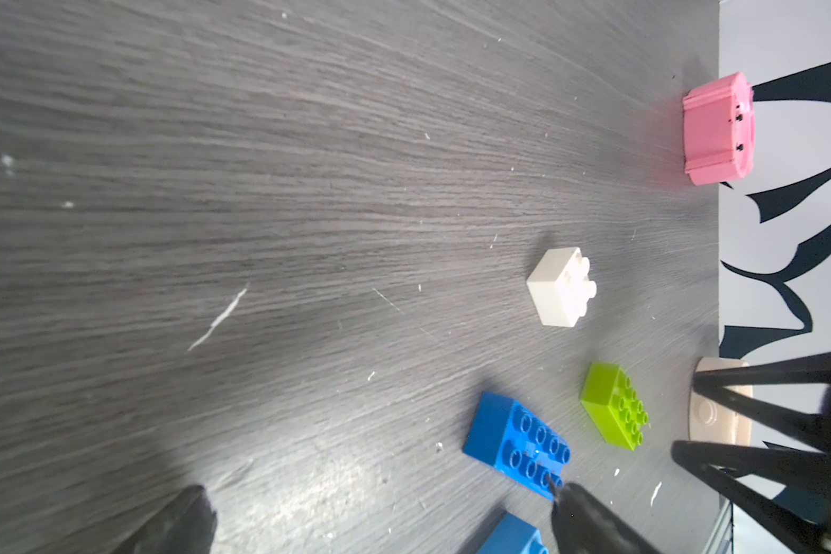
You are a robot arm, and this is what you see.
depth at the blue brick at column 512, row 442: 16 centimeters
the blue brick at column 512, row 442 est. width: 3 centimeters
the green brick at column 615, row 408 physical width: 4 centimeters
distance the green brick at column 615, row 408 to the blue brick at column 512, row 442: 12 centimeters
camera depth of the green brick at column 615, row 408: 24 centimeters
